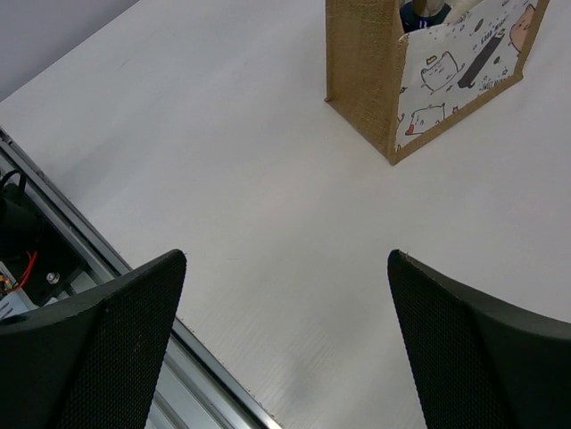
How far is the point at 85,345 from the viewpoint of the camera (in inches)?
3.14

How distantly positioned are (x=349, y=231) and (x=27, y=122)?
21.50 inches

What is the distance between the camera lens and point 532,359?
6.1cm

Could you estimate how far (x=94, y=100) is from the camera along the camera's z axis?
21.88 inches

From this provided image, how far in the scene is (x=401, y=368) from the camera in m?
0.317

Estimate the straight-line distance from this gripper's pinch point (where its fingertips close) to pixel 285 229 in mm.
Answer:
249

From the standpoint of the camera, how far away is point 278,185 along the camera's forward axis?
42.7cm

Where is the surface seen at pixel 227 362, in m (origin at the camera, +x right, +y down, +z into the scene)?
(-0.061, 0.143, 0.342)

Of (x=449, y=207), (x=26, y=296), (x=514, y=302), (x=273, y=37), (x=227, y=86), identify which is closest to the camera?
(x=514, y=302)

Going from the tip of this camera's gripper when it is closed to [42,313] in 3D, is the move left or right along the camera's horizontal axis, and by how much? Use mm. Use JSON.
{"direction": "left", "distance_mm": 59}

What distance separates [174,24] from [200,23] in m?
0.050

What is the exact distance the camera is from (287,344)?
342mm

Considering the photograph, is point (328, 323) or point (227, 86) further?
point (227, 86)

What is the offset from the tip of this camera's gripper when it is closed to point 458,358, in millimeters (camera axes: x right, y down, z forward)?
(44, 19, -61)

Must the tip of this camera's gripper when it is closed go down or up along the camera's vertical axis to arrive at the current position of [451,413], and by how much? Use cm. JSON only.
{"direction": "down", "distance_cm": 3.5}

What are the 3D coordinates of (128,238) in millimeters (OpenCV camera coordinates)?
(-197, 26, 426)

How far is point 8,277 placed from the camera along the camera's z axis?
42.2 cm

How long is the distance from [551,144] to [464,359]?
0.419 m

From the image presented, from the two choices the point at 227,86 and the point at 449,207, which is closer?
the point at 449,207

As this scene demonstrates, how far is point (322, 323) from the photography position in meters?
0.345

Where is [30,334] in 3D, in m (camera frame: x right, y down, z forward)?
(-0.048, 0.022, 0.064)

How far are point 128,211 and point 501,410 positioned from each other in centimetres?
45.2

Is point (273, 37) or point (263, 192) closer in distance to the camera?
point (263, 192)

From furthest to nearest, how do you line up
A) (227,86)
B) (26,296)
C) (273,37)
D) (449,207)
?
(273,37), (227,86), (26,296), (449,207)

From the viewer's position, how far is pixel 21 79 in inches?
24.16

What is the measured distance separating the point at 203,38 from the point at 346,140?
1.079ft

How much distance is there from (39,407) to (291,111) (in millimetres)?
452
